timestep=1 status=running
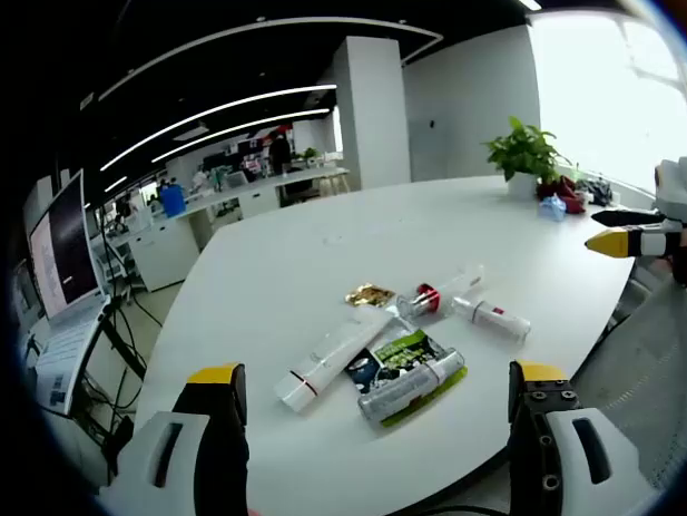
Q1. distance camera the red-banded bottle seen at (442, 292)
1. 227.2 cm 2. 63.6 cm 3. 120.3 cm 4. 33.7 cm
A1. 4

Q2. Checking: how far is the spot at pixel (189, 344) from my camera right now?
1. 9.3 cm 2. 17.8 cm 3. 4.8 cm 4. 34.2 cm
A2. 4

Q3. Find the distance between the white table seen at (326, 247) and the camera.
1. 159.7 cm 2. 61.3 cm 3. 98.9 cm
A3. 2

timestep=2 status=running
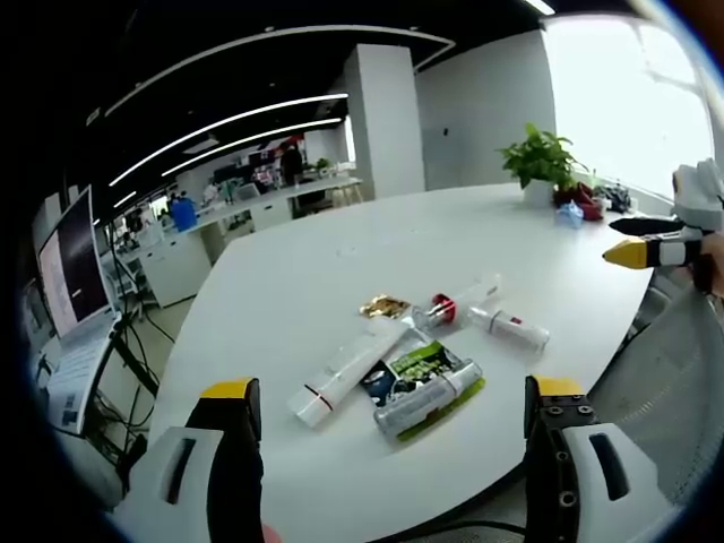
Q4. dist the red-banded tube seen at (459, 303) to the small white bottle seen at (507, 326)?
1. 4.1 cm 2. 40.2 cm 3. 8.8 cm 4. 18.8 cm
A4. 3

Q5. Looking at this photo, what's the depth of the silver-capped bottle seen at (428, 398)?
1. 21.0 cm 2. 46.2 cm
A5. 1

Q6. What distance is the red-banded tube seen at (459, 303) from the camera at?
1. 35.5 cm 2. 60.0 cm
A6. 1

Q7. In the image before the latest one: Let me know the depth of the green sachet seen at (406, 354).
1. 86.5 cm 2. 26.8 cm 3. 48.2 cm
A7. 2

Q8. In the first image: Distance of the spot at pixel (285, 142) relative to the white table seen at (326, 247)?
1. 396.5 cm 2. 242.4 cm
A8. 1

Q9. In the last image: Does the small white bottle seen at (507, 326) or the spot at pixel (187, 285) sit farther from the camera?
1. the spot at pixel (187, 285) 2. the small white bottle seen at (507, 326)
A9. 1

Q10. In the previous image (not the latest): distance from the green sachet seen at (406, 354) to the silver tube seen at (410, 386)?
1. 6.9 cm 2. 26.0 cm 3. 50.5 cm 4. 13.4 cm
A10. 1

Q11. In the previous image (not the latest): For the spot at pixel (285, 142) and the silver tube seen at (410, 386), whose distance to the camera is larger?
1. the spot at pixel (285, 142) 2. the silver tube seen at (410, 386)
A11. 1

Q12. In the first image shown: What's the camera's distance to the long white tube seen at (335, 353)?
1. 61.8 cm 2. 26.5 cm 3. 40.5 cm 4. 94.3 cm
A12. 2

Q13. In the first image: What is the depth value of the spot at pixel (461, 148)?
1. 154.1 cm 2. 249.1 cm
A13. 2

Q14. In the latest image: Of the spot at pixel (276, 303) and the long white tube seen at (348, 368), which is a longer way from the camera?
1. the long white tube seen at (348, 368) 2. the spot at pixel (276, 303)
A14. 2

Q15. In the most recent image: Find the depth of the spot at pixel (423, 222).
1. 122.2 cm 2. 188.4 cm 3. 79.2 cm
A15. 3

